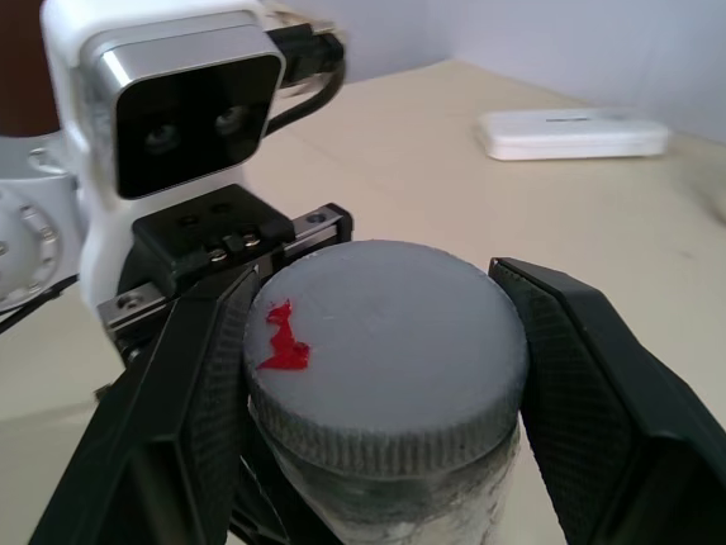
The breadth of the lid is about 4.4 cm.
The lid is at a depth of 8.0 cm.
